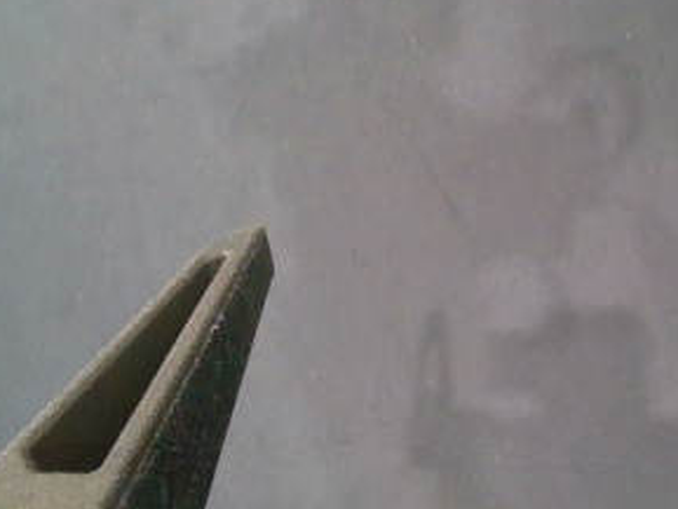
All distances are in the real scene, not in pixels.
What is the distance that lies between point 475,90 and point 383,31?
0.046 meters

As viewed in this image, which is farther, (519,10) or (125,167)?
(125,167)

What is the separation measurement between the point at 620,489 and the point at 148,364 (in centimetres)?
24.7

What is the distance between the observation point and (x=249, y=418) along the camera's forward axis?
13.14 inches

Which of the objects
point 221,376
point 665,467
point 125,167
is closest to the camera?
point 221,376

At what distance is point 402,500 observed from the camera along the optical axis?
0.315m

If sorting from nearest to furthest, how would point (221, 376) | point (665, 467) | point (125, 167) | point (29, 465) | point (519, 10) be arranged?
1. point (29, 465)
2. point (221, 376)
3. point (665, 467)
4. point (519, 10)
5. point (125, 167)

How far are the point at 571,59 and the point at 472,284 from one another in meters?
0.100

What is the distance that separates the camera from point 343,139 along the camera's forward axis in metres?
0.326

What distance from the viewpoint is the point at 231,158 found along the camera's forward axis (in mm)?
338

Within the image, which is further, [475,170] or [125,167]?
[125,167]

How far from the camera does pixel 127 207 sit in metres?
0.350

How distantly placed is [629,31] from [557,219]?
82 mm

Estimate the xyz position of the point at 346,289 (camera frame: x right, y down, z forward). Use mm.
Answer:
(4, 15, 324)

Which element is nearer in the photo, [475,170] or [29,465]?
[29,465]

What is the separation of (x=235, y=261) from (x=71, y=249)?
10.21 inches

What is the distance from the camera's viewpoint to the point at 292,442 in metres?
0.329

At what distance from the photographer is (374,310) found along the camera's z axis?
32.0 centimetres

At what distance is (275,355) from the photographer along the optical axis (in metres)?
0.331

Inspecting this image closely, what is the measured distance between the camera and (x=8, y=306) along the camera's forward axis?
0.364m

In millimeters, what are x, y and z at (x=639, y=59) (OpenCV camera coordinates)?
(121, -79, 292)

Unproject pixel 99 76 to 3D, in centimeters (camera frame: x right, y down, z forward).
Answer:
(-10.0, -7.6, 35.5)

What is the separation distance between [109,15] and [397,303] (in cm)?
17.6
